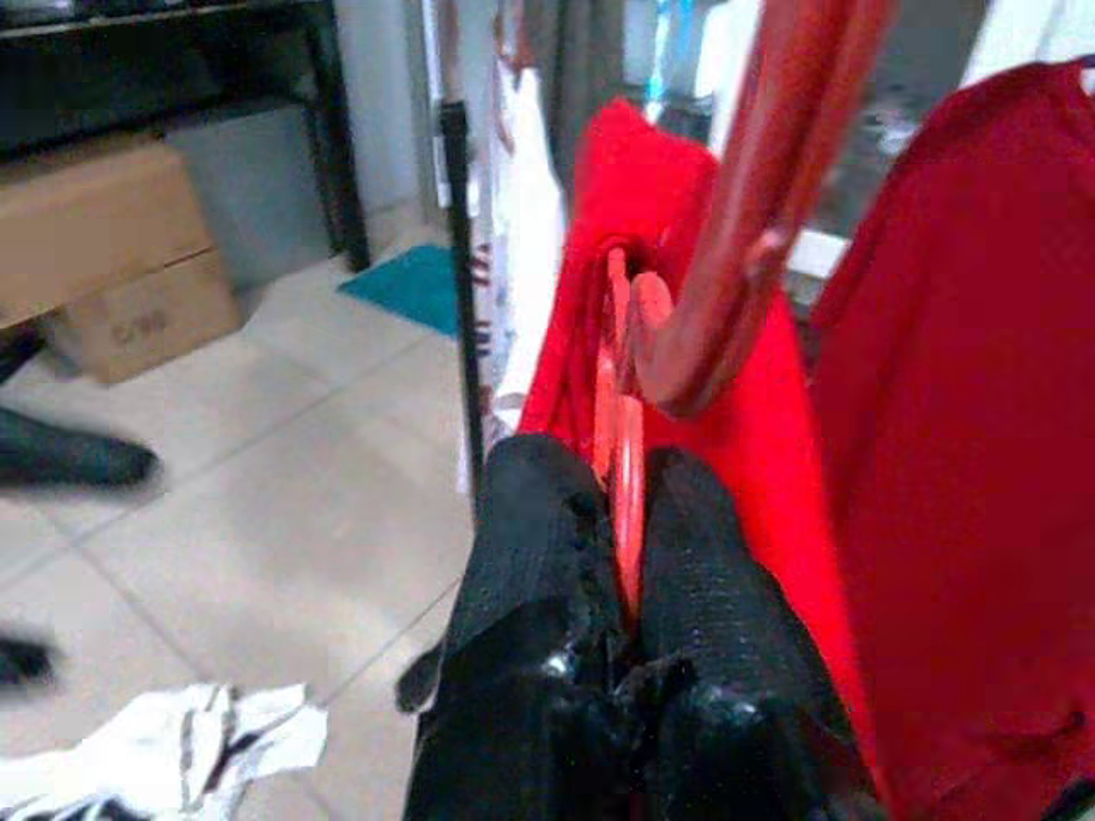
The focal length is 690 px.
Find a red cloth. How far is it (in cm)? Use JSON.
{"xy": [955, 312], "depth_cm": 47.4}
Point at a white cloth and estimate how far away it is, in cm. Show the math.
Position in the image: (180, 753)
Edges: (48, 752), (320, 752)
Size in pixels = 320 - 48 = 272 px
Actual size ≈ 33.1 cm
Distance from the camera = focal length * actual size / size in pixels = 690 * 33.1 / 272 = 84.0 cm
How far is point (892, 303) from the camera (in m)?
0.529
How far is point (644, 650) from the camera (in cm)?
6.3
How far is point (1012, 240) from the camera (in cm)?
42.3
